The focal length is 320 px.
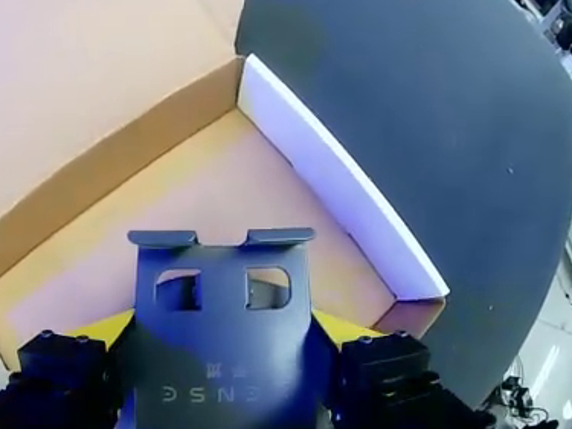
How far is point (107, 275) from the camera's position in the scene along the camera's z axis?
0.420 feet

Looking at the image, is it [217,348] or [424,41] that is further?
[424,41]

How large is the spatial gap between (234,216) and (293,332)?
7.1 centimetres

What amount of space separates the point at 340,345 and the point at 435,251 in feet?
0.365

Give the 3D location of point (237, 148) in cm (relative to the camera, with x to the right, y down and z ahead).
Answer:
(-2.4, -3.2, 15.6)

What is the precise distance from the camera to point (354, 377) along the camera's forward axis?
7.2 cm

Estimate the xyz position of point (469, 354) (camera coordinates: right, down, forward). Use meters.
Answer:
(0.115, 0.084, 0.160)

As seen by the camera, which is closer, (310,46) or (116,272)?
(116,272)

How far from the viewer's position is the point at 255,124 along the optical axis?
0.158 meters

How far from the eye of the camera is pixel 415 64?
0.205 metres

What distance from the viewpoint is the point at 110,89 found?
0.103 meters

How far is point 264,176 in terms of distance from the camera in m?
0.155

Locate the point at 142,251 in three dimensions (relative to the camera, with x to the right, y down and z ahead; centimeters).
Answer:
(-4.3, 1.1, 9.0)

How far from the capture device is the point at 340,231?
15.6 centimetres

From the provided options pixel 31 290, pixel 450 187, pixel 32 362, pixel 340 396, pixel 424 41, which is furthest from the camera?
pixel 424 41

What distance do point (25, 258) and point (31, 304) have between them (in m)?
0.023

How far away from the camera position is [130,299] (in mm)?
128

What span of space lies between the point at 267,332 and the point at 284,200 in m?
0.077

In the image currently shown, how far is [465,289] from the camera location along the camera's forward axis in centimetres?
16.9

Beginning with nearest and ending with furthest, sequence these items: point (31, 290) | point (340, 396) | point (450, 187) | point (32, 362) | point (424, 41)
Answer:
1. point (32, 362)
2. point (340, 396)
3. point (31, 290)
4. point (450, 187)
5. point (424, 41)

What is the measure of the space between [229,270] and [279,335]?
0.024 metres

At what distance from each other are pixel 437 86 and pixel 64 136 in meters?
0.231

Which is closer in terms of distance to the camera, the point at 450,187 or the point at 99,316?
the point at 99,316
